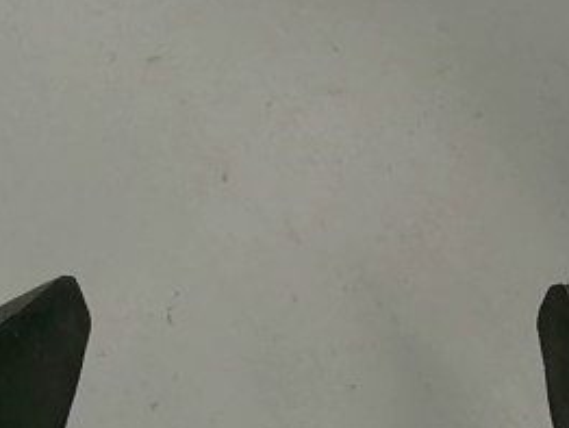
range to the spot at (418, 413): 28.2 centimetres
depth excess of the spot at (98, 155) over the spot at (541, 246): 6.3 centimetres
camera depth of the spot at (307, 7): 35.3 centimetres
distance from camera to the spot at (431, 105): 32.1 centimetres
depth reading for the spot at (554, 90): 31.0 centimetres
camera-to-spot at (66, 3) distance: 38.8 centimetres
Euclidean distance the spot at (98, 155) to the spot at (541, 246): 18.0 centimetres
